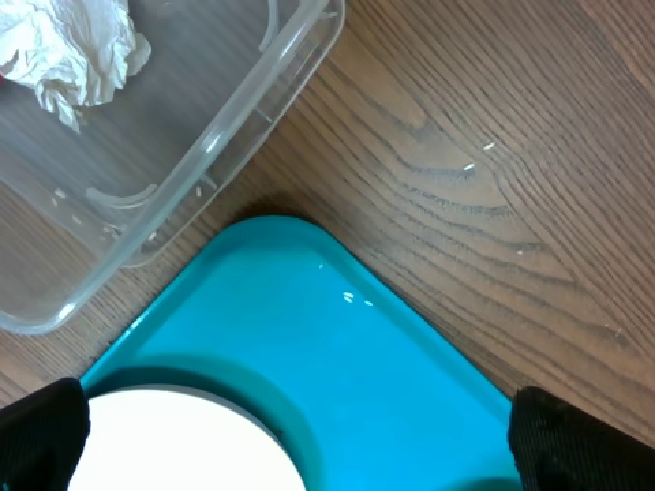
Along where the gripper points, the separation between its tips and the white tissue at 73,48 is 5 inches.
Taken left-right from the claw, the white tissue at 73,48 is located 4 inches left.
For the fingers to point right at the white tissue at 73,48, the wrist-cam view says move up.
